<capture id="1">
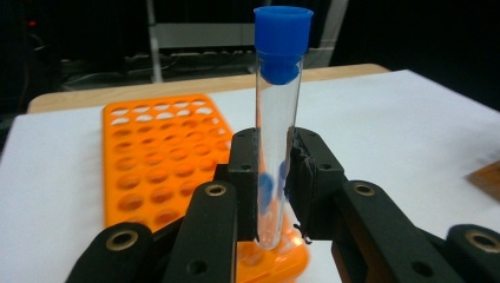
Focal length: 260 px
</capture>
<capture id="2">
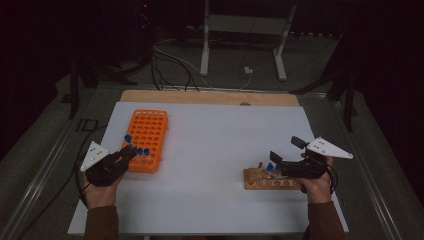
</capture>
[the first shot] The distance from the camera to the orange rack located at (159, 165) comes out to 22.6 centimetres.
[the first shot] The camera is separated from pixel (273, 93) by 6.9 centimetres.
